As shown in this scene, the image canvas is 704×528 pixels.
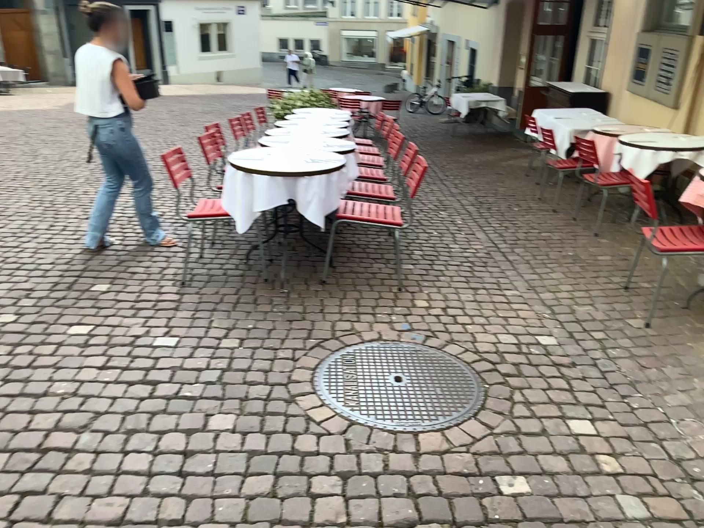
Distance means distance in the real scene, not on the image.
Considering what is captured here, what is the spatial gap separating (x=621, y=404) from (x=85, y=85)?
3745 mm

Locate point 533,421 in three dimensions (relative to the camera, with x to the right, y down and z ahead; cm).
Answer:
(73, 61, 228)

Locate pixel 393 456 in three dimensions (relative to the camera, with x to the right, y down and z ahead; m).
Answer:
(0.16, 0.67, 2.05)

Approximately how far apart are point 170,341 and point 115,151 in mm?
1760

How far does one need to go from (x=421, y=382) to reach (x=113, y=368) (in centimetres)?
133

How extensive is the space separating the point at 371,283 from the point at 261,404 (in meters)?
1.52

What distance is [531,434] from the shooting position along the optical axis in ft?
7.20

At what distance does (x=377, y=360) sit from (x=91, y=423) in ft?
4.00

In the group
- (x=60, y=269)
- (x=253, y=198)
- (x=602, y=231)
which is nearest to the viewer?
(x=253, y=198)

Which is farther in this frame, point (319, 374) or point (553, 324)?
point (553, 324)

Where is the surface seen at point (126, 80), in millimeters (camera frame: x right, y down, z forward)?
(-1481, -1245, 3951)

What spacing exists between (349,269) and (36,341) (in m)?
1.92

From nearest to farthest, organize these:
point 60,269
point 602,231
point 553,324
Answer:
point 553,324 → point 60,269 → point 602,231

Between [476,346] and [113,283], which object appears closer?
[476,346]

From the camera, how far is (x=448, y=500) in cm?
185

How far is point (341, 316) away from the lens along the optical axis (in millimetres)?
3180

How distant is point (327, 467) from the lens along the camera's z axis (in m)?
1.98

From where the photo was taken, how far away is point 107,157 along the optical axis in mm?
3998

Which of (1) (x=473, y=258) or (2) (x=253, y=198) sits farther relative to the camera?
(1) (x=473, y=258)

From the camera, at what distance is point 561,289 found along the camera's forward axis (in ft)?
12.0

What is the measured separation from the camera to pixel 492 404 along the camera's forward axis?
2.38 meters

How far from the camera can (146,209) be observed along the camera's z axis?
4086mm

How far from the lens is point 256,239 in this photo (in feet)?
13.8
